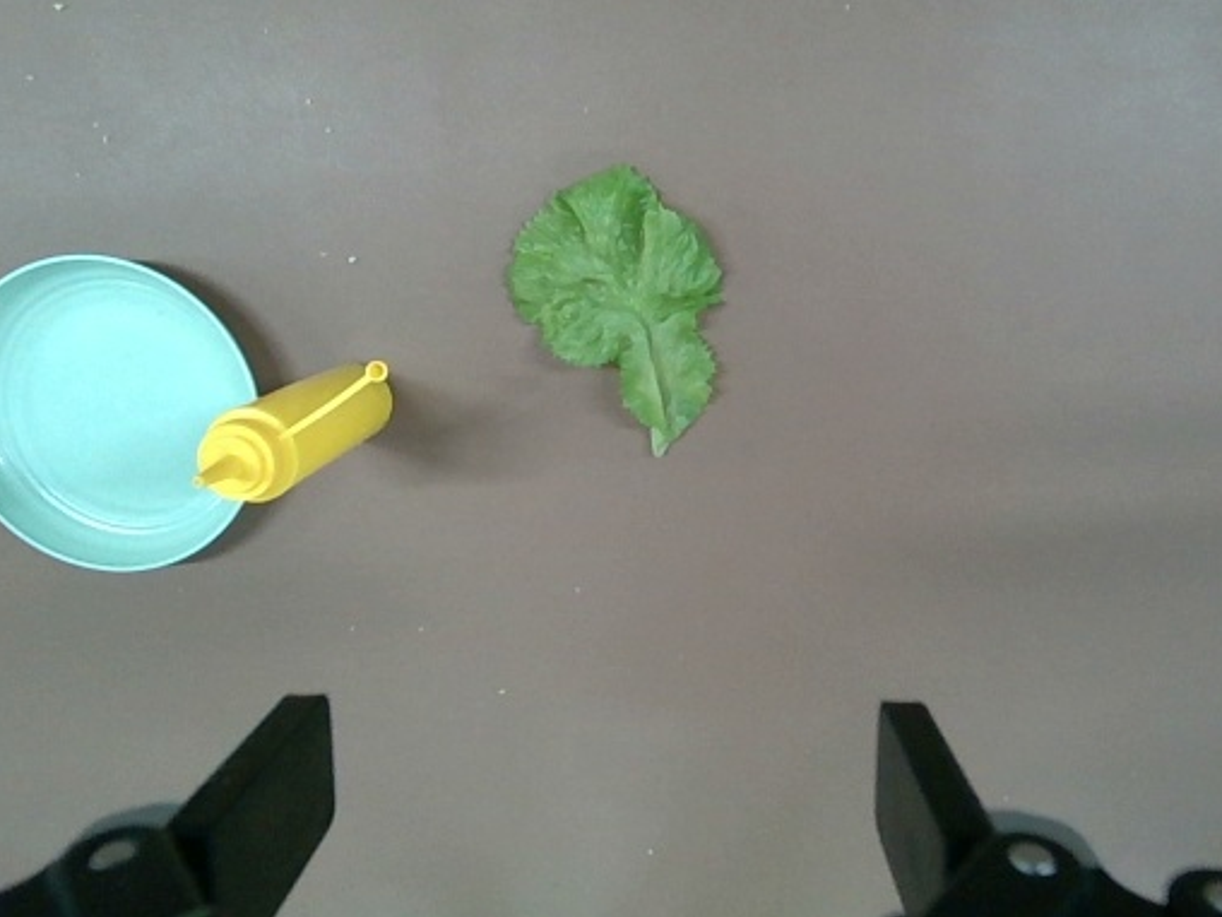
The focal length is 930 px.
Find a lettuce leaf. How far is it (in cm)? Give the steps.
Pixel: (612, 273)
Edges: (543, 206), (713, 377)
Apparent size = √((713 − 543)² + (377 − 206)²) = 241 px
Physical size ≈ 14.2 cm
Depth = focal length × physical size / apparent size = 930 × 14.2 / 241 = 54.8 cm
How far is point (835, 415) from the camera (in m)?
0.571
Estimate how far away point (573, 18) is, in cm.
53.5
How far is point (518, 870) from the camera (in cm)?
63.8
